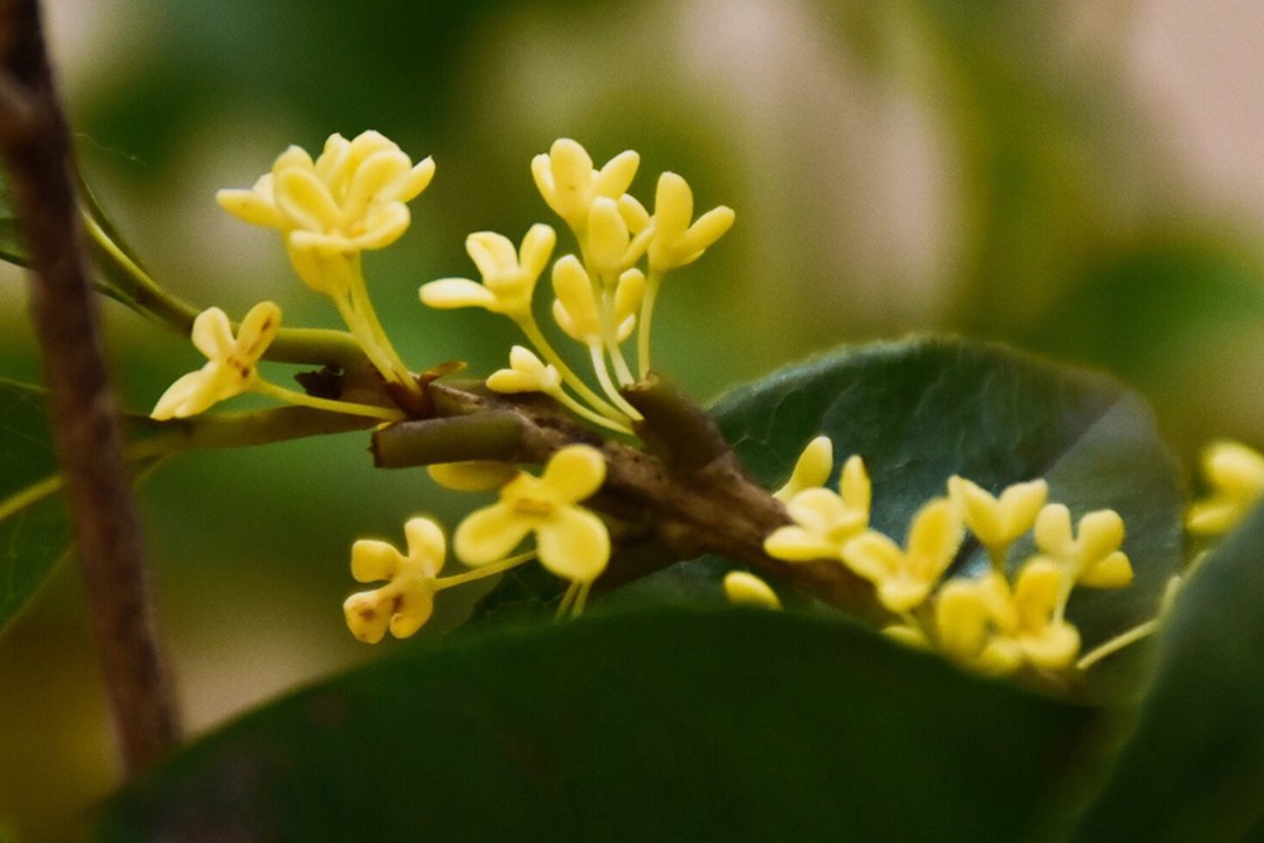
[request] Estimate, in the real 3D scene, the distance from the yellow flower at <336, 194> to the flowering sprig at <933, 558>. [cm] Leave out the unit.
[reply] 4
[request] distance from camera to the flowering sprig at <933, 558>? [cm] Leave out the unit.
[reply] 14
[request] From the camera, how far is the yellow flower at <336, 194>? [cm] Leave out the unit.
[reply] 16
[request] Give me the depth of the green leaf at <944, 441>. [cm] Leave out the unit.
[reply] 17
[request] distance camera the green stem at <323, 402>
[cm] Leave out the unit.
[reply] 15
